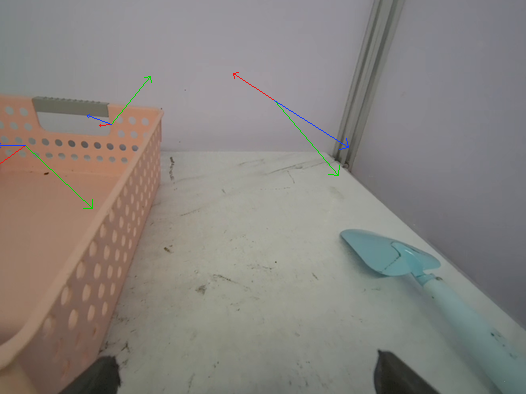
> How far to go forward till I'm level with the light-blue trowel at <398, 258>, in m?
approx. 0.128 metres
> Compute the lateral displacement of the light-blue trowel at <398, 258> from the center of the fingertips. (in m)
0.138 metres right
